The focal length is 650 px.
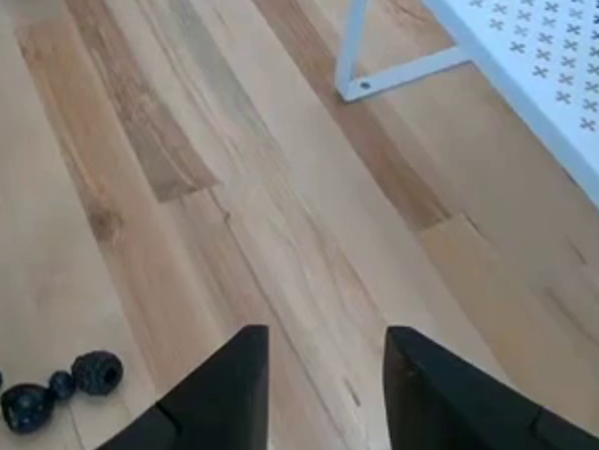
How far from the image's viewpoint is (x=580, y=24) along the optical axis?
0.993 feet

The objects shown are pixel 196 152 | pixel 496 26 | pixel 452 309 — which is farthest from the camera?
pixel 196 152

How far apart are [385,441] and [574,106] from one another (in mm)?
183

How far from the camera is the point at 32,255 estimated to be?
371 mm

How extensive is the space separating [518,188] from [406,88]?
0.344 ft

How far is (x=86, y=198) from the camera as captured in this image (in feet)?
1.296

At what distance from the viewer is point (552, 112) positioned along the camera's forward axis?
272 millimetres

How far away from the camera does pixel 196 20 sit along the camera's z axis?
0.484 meters

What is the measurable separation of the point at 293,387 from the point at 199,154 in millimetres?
165

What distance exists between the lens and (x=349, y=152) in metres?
0.428

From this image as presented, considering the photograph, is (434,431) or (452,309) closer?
(434,431)

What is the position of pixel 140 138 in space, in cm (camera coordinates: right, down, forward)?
(-10.5, -5.7, 42.3)

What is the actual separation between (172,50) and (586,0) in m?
0.275

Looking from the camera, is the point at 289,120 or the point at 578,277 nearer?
the point at 578,277

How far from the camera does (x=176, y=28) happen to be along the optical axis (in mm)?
478

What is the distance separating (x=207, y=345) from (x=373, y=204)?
5.38 inches

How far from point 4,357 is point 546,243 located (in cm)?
32.1

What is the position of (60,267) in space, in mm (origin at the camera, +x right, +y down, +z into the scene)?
(-139, 25, 368)

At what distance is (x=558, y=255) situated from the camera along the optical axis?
1.306 ft

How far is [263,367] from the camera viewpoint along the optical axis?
9.1 cm

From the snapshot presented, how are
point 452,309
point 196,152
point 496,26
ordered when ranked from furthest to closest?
point 196,152, point 452,309, point 496,26

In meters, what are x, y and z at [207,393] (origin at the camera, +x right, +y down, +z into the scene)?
(-0.011, 0.020, 0.077)

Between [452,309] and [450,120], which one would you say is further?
[450,120]
